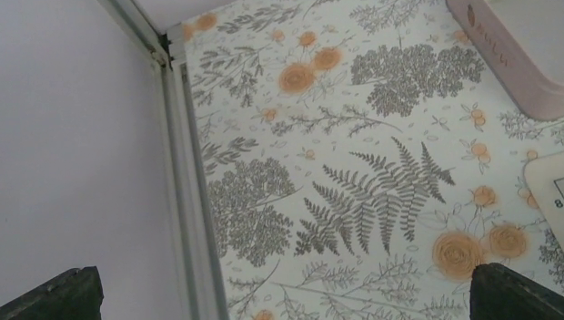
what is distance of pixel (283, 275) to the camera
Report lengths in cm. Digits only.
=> 35.3
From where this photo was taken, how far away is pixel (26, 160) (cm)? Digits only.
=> 26.4
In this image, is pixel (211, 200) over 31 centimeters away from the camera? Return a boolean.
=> True
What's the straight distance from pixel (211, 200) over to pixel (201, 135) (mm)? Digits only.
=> 78
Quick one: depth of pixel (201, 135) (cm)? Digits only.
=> 43.4
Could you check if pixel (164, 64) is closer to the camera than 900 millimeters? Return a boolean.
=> True
